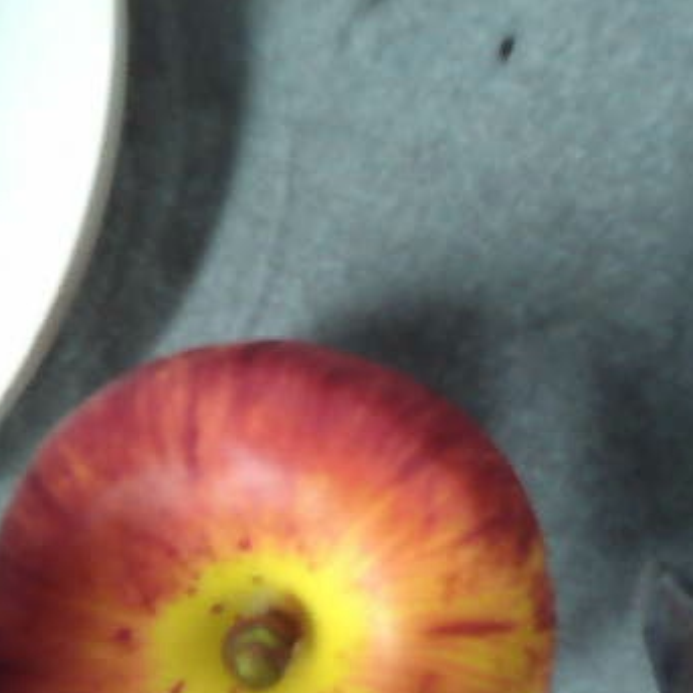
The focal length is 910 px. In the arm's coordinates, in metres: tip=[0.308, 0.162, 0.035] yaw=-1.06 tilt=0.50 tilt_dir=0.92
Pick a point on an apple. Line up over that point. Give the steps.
Apple: at (267, 621)
Spot straight below the gripper: (332, 589)
Gap right in the picture ≈ 0.000 m
Gap up in the picture ≈ 0.000 m
Picture right, in the arm's axes = (cos(yaw), sin(yaw)) = (cos(-1.06), sin(-1.06)) = (0.489, -0.872)
Picture up, in the arm's axes = (-sin(yaw), cos(yaw)) = (0.872, 0.489)
Move = gap right · picture right + gap up · picture up = 0.000 · (0.489, -0.872) + 0.000 · (0.872, 0.489) = (0.000, 0.000) m
Target = tip + move = (0.308, 0.162) + (0.000, 0.000) = (0.308, 0.162) m
Distance to move = √(0.000² + 0.000²) = 0.000 m
Lined up to begin with (within 0.02 m)? 0.000 < 0.02, so yes
